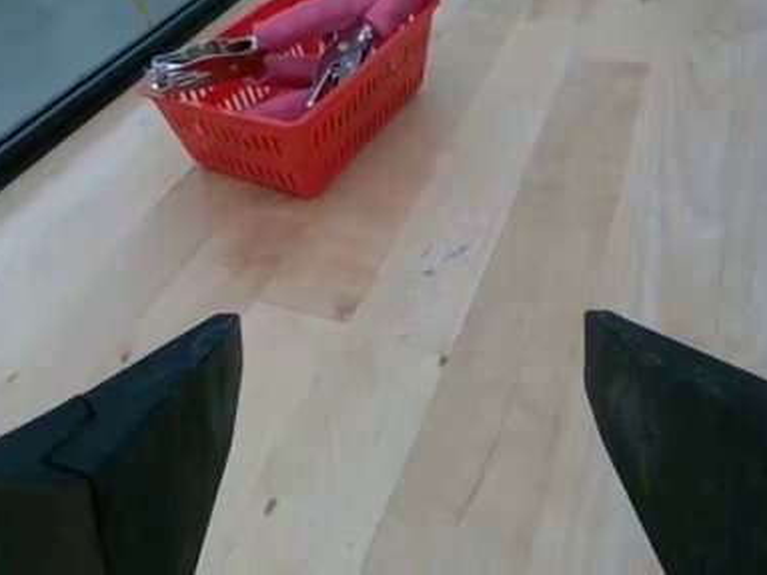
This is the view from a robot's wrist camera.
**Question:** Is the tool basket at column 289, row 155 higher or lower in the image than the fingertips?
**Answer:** higher

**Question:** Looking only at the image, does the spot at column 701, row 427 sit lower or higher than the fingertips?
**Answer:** lower

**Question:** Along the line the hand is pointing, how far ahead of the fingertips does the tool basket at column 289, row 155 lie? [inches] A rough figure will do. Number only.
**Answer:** 9

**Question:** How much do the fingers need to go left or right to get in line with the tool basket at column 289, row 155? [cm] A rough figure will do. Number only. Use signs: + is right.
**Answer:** -4

